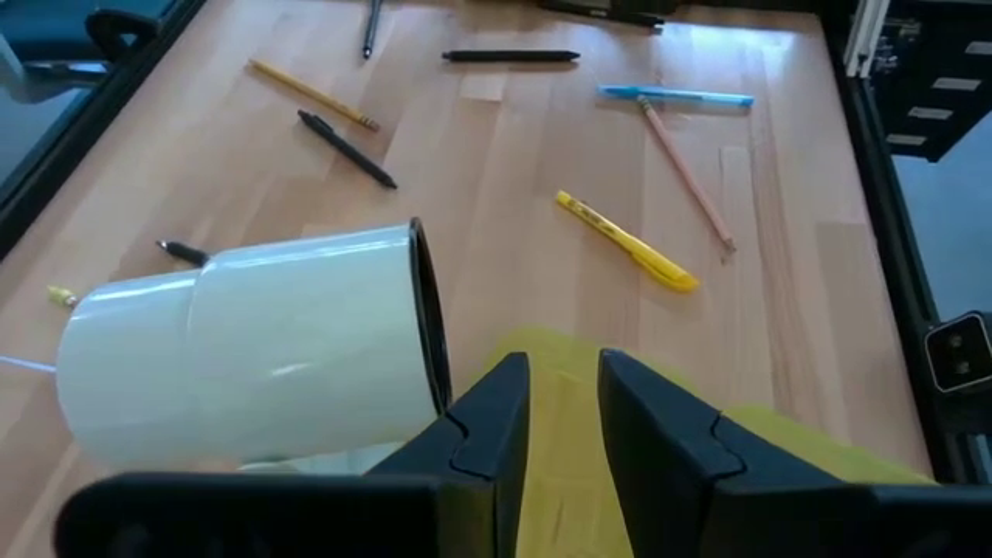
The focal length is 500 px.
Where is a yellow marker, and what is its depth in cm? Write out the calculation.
Position in the image: (667, 272)
Edge pixels: (557, 199), (693, 289)
Size in the image = √((693 - 557)² + (289 - 199)²) = 163 px
Physical size ≈ 13.5 cm
Distance from the camera = focal length · physical size / size in the image = 500 · 13.5 / 163 = 41.4 cm
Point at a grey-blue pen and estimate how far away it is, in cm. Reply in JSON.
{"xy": [625, 92], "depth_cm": 50.5}
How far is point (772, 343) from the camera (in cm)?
37.2
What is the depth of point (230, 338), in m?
0.20
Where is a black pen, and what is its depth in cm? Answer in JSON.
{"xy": [315, 123], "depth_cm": 48.9}
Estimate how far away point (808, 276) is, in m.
0.40
